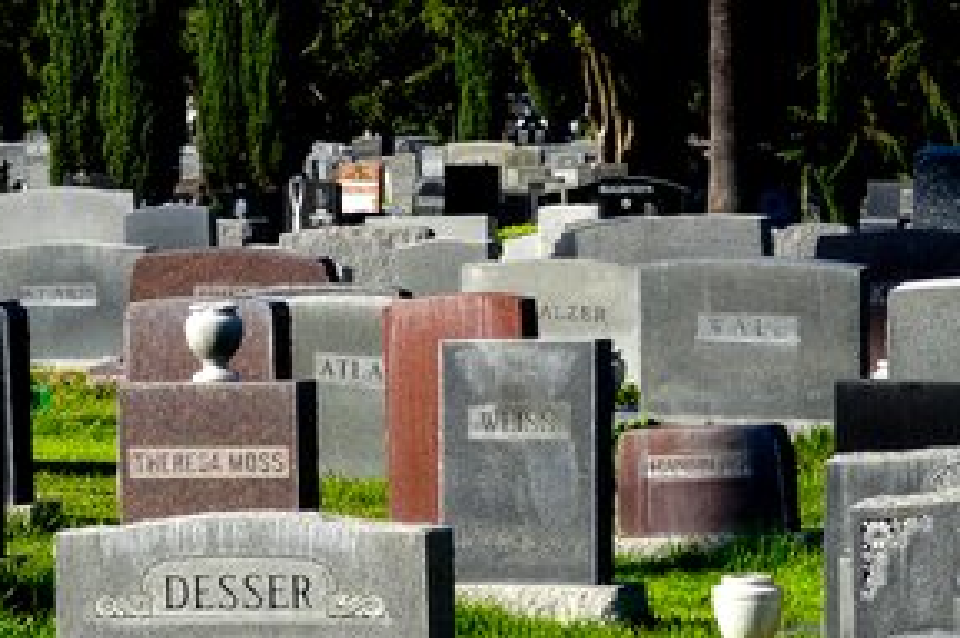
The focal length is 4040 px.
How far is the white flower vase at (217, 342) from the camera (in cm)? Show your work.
Endpoints: (213, 301), (213, 383)
True span: about 32.7 cm
Span in pixels = 383 - 301 = 82 px
Depth = focal length * true span / span in pixels = 4040 * 32.7 / 82 = 1611.1 cm
